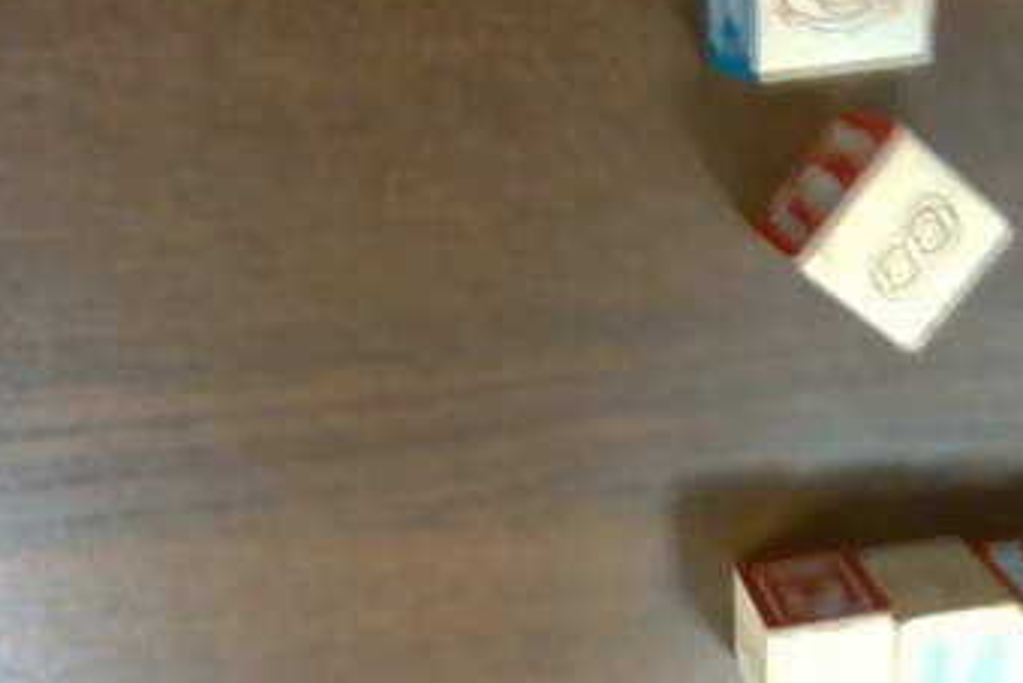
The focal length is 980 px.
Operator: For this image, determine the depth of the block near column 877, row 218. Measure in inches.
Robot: 6.9 inches.
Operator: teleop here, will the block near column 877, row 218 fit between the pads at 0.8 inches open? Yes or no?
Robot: No.
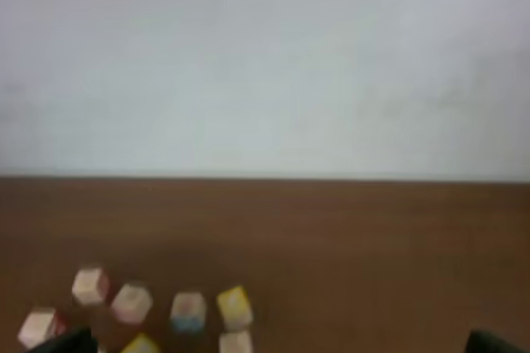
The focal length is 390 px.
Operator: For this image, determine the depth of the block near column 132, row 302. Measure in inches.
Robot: 17.3 inches.
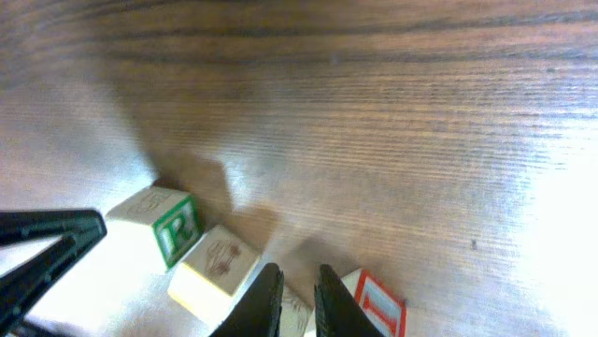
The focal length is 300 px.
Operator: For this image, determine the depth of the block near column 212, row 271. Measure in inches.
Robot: 5.8 inches.
